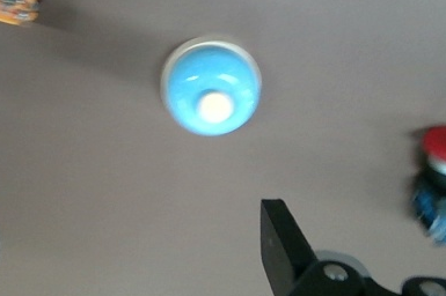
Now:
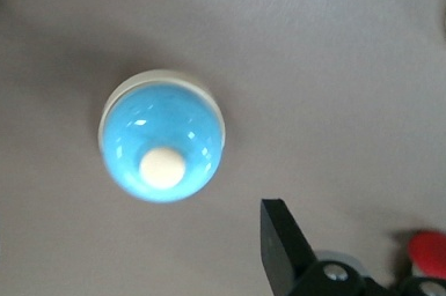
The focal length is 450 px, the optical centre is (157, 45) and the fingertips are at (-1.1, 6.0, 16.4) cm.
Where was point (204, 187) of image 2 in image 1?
[251, 118]
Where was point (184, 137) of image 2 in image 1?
[227, 84]
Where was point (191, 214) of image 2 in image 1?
[245, 144]
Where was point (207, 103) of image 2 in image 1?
[241, 55]
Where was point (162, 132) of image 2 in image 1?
[210, 82]
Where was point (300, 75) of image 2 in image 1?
[310, 20]
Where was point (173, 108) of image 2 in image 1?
[215, 63]
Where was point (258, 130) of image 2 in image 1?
[286, 68]
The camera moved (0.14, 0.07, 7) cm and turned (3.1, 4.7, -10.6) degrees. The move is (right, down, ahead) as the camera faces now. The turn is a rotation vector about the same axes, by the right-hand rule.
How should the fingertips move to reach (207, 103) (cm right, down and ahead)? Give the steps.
Match in image 1: (241, 55)
Lens distortion: small, but the shift is too small to rely on once the turn is undone
Depth: about 22.2 cm
Right of the camera = (x - centre x) * depth / focal length = (207 - 157) * 22.2 / 450 = 2.5 cm
Down from the camera = (y - centre y) * depth / focal length = (103 - 45) * 22.2 / 450 = 2.9 cm
Offset = (right, down, depth) - fingertips = (2.5, 2.9, 22.2) - (-1.1, 6.0, 16.4) = (3.6, -3.1, 5.8) cm
Would closing now pinch that exact spot? no
